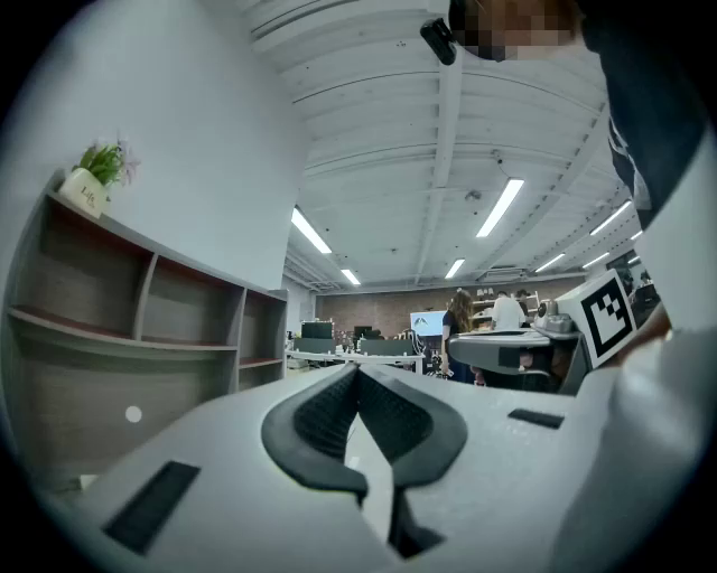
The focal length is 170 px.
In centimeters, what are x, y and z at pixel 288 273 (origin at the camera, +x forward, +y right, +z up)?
(457.5, -196.0, 26.8)

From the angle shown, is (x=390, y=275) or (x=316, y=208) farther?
(x=390, y=275)

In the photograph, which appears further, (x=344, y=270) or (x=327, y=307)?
(x=327, y=307)

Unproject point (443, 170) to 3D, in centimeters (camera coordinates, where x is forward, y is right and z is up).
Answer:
(166.9, 102.3, 134.9)

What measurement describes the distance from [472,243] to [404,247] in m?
1.59

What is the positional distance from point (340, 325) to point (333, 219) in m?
3.32

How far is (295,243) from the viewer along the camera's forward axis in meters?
3.46

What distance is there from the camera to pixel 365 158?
5.588ft

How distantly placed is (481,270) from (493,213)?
306.1 centimetres

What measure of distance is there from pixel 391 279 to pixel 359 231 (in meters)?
2.44

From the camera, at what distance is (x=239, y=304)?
0.51 meters

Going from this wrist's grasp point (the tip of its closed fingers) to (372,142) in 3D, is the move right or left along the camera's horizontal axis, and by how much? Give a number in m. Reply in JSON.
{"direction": "right", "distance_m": 0.154}

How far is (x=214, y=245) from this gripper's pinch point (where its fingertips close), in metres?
0.72

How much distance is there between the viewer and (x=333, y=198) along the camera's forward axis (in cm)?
232.9

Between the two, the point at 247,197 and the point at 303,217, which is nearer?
the point at 247,197

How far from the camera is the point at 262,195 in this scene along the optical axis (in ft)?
2.61

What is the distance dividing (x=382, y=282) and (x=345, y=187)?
3492 mm

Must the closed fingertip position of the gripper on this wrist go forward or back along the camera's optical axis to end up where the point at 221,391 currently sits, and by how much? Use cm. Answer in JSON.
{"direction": "forward", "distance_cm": 32.6}

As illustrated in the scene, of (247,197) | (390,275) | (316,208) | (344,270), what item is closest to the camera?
(247,197)

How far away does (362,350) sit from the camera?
2.59m

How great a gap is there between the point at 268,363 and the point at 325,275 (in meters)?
4.54

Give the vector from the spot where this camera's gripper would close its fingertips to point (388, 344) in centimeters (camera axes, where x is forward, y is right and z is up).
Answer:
(240.6, 47.0, -90.4)

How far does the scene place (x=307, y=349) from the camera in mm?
2796

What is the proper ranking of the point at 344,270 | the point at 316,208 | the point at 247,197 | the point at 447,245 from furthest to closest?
the point at 344,270 > the point at 447,245 > the point at 316,208 > the point at 247,197

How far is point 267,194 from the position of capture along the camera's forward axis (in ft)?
2.74

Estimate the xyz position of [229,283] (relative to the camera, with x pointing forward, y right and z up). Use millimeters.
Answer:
(483, -428, -2)

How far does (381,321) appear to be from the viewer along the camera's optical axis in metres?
4.93
